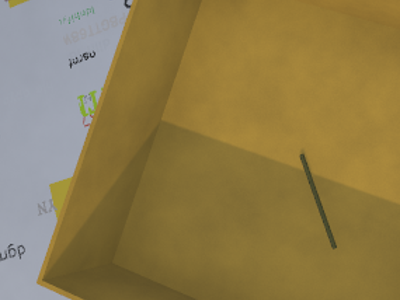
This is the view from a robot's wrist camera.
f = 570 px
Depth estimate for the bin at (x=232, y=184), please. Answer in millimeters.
~406 mm.
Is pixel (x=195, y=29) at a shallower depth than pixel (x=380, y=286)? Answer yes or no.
No.
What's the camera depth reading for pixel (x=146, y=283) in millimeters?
~414 mm.
